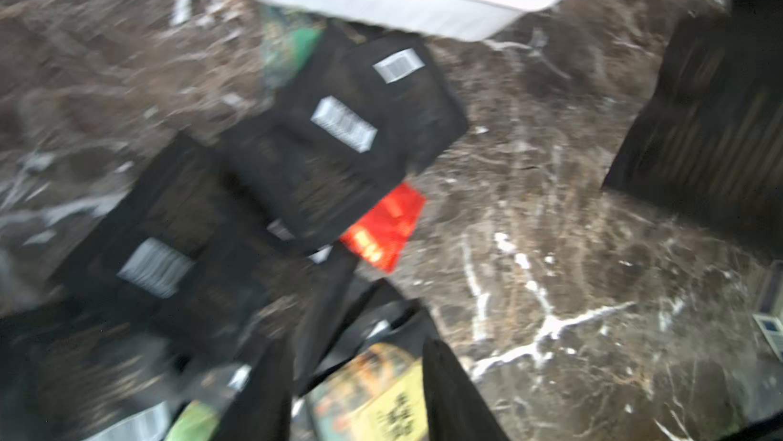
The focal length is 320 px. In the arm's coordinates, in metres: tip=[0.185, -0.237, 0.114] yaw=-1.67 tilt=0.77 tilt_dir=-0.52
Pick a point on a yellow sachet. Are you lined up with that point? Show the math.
Yellow sachet: at (391, 411)
Where the gripper would land if lowered vertically: (306, 307)
Offset right in the image ≈ 0.048 m
Offset up in the image ≈ -0.052 m
Image right, in the arm's axes = (cos(yaw), sin(yaw)) = (cos(-1.67), sin(-1.67)) = (-0.099, -0.995)
Image up, in the arm's axes = (-sin(yaw), cos(yaw)) = (0.995, -0.099)
Move = offset right · image right + offset up · image up = 0.048 · (-0.099, -0.995) + (-0.052) · (0.995, -0.099) = (-0.056, -0.043) m
New position = tip + move = (0.185, -0.237) + (-0.056, -0.043) = (0.129, -0.280) m
Length of the move = √((-0.056)² + (-0.043)²) = 0.071 m
Lined up (within 0.02 m)? 0.071 ≥ 0.02, so no
